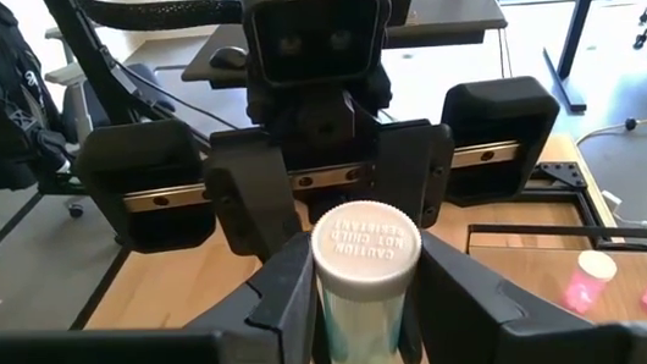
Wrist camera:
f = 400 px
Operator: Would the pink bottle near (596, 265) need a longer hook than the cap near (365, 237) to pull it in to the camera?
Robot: yes
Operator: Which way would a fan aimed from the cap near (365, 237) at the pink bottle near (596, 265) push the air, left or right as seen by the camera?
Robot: right
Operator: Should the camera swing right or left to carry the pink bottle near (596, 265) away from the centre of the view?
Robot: left
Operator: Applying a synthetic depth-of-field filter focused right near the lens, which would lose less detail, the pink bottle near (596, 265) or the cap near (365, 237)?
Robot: the cap
